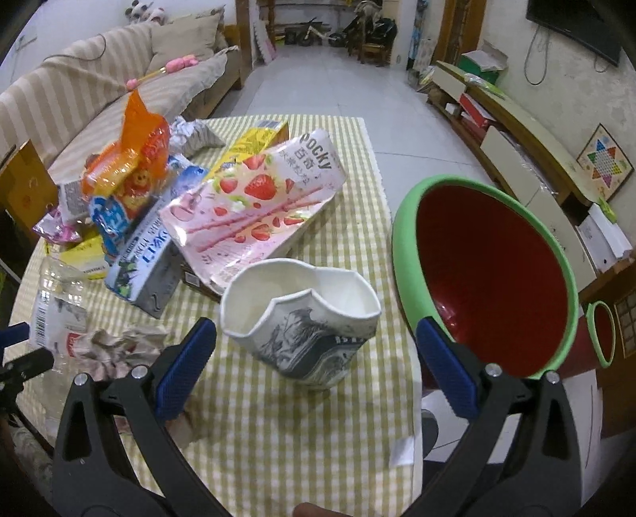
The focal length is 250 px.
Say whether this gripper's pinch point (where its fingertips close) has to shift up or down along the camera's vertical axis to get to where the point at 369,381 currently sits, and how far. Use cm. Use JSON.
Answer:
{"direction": "down", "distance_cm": 5.6}

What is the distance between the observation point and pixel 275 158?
0.17 metres

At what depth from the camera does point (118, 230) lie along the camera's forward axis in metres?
0.15

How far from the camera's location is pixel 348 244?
0.714 feet

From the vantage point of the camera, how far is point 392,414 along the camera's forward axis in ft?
0.45

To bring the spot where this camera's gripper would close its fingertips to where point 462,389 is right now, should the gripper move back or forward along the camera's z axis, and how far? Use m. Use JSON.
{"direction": "back", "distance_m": 0.067}

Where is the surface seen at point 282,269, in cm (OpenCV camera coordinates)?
(-1.6, 1.0, 11.5)

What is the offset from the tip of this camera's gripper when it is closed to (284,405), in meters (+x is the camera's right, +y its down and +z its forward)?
(-0.022, 0.068, 0.011)

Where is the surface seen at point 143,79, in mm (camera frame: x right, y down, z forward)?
(-999, -982, 883)

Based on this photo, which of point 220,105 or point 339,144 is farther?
point 220,105

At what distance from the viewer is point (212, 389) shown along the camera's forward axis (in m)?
0.14

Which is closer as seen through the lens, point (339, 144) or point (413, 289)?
point (413, 289)

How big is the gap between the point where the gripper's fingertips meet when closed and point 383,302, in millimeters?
78

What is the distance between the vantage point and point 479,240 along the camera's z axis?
0.29 m

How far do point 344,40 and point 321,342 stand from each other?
4536 millimetres

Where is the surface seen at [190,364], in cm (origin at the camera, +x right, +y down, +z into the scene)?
(-4.9, 4.5, 7.9)

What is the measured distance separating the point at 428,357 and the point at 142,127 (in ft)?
0.85

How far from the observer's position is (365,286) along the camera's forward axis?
11.4cm

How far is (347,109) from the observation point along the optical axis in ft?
4.50

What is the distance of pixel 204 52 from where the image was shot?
103.1 cm

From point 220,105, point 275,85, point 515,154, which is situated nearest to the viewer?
point 515,154

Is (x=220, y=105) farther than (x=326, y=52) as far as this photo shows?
No

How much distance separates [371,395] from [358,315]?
84 millimetres

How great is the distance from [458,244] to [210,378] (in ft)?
1.09

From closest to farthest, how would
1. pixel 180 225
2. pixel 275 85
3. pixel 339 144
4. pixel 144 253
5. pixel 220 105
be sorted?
pixel 180 225 → pixel 144 253 → pixel 339 144 → pixel 220 105 → pixel 275 85

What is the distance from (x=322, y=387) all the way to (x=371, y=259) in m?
0.11

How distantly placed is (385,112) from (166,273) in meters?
1.65
